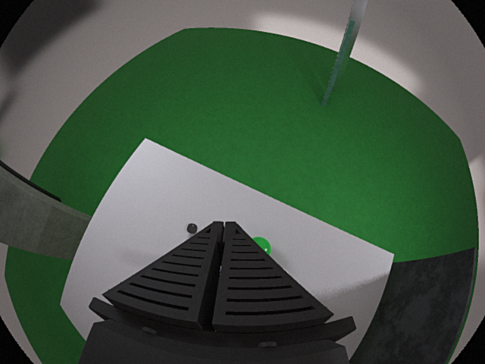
Fingertips to the key, what's the distance? About 0.330 m
Fingertips to point 321,290, what's the distance? About 0.377 m
Fingertips to point 188,234, what's the distance? About 0.335 m
Fingertips to point 226,213, what's the distance? About 0.321 m
